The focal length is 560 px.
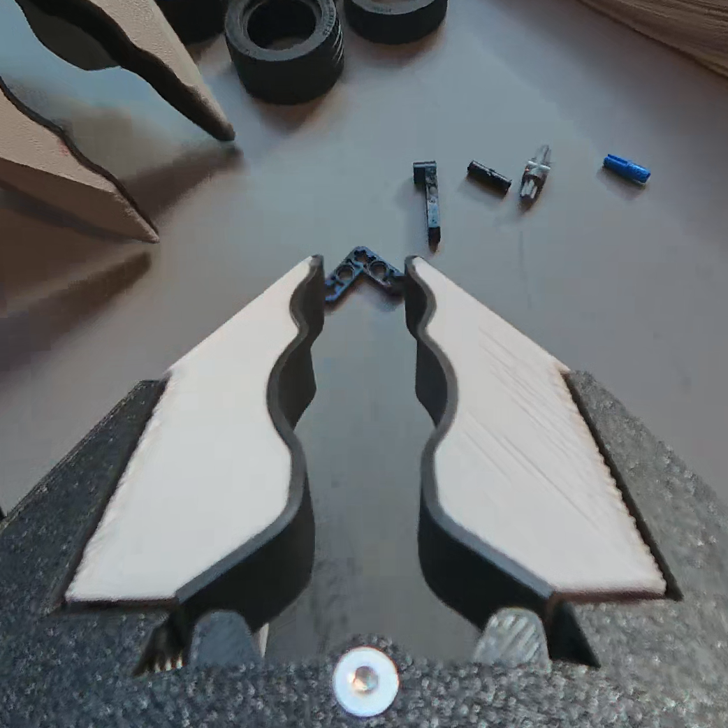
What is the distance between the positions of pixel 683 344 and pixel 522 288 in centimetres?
5.2

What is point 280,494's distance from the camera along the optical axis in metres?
0.08

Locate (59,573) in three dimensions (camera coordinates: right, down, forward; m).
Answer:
(-0.035, 0.024, 0.067)

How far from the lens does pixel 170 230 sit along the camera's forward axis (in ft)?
0.66

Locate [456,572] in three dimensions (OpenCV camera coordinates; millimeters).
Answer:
(12, 26, 74)

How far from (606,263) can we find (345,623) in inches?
5.45

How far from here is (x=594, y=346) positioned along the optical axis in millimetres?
178

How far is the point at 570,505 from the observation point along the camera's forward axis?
75 millimetres

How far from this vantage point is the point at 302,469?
0.08 metres

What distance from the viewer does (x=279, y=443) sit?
0.272 ft

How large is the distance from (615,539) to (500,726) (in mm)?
29

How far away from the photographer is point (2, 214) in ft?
0.68

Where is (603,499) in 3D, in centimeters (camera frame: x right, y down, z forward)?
(3.2, 1.7, 7.6)

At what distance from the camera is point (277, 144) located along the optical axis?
208 millimetres

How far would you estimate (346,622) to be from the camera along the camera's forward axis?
0.534ft
